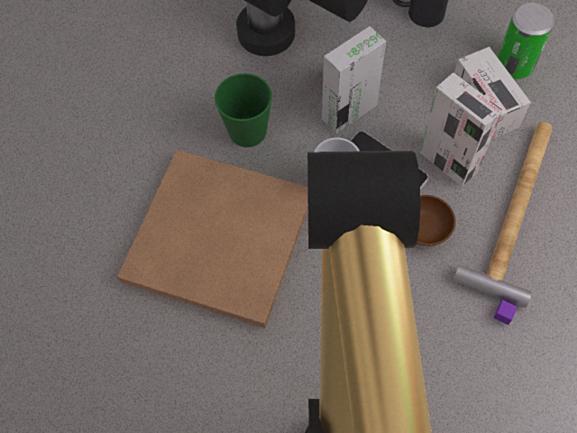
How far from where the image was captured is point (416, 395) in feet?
1.771

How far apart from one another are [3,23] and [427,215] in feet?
2.753

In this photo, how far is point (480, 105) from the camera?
3.385 feet

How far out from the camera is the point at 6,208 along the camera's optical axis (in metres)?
1.177

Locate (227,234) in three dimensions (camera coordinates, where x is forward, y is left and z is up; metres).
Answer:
(1.125, 0.093, -0.027)

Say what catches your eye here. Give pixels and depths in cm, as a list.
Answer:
- bowl (435, 221): 114.6 cm
- block (505, 312): 105.9 cm

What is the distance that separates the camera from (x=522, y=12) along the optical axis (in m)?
1.174

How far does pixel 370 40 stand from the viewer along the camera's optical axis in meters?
1.099

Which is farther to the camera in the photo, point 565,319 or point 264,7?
point 264,7

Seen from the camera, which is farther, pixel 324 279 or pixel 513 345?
pixel 513 345

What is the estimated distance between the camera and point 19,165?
121.2 cm

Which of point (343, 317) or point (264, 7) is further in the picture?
point (264, 7)

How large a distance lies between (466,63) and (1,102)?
78.6cm

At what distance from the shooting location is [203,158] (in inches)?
46.67

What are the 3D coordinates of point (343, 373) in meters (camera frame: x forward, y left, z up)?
(0.722, -0.053, -0.153)

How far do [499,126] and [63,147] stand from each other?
2.341 ft

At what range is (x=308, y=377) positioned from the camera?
1.047 metres

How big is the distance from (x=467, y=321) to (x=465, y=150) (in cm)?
25.2
